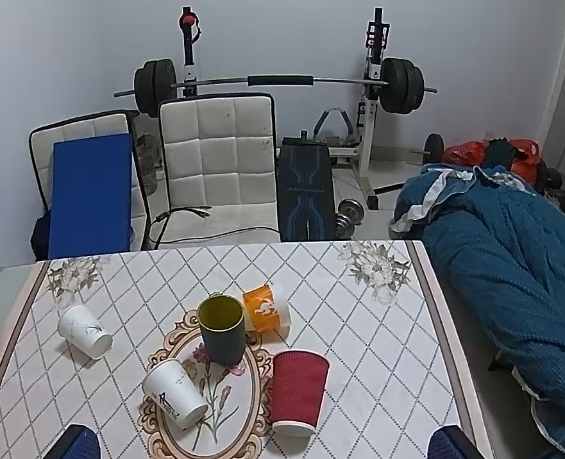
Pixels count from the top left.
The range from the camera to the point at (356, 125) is 241.2 centimetres.
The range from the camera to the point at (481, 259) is 141.5 centimetres.
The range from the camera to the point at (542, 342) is 103.8 centimetres.
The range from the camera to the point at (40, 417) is 51.0 centimetres.
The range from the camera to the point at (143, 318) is 68.4 centimetres.
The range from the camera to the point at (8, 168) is 109.1 centimetres.
